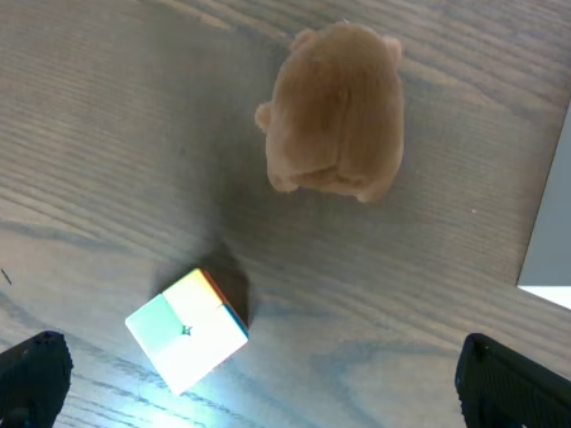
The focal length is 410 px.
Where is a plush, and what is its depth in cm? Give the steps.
Location: (328, 120)
Edges: (329, 27), (329, 191)
Apparent span = 191 - 27 = 164 px
Real span ≈ 9.7 cm
Depth = focal length · real span / apparent span = 410 · 9.7 / 164 = 24.2 cm
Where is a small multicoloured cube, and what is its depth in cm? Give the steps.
Location: (188, 329)
Edges: (150, 358), (227, 303)
Apparent span = √((227 - 150)² + (358 - 303)²) = 95 px
Real span ≈ 5.0 cm
Depth = focal length · real span / apparent span = 410 · 5.0 / 95 = 21.6 cm
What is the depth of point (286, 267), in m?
0.283
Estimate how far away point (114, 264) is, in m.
0.280
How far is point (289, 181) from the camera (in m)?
0.257
